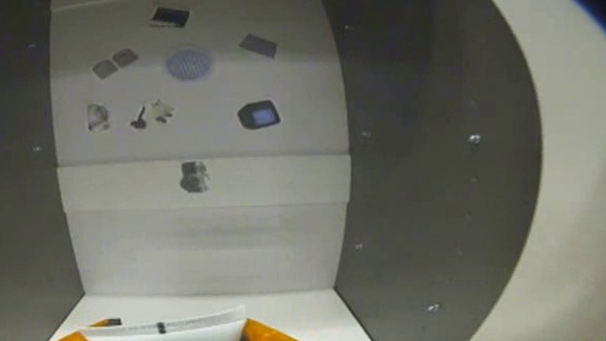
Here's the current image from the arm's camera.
Prompt: which of the pale back panel at [204, 235] and point [424, 189] does the camera see from farther away
Response: the pale back panel at [204, 235]

Prompt: Camera-to-point [55, 307] range? No need to be exact.
Response: about 296 millimetres

Prompt: Depth estimate for point [54, 164], please. No need to be exact.
Response: about 346 millimetres

Prompt: Find the depth of point [313, 231]. No need to be exact.
Response: about 447 millimetres

Prompt: Camera-to-point [60, 224] range? No need to be exact.
Response: about 340 millimetres

Prompt: Depth to point [203, 47], please. No need to be exact.
Response: about 394 millimetres

